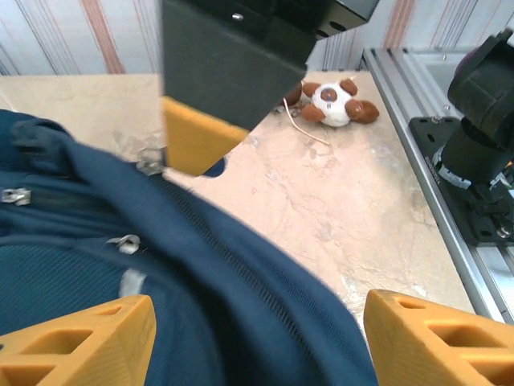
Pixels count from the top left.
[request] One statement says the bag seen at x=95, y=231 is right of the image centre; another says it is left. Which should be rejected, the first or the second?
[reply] the first
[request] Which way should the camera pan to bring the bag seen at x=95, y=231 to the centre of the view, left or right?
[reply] left
